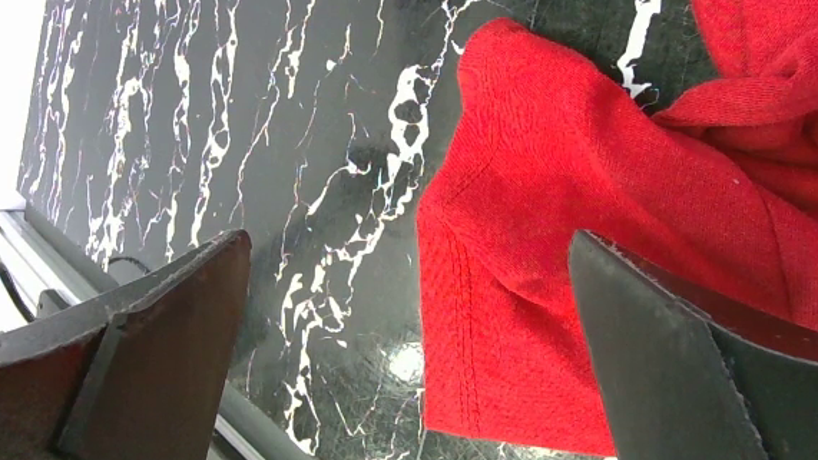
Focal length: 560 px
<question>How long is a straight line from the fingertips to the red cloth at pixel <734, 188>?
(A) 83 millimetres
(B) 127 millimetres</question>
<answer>(A) 83 millimetres</answer>
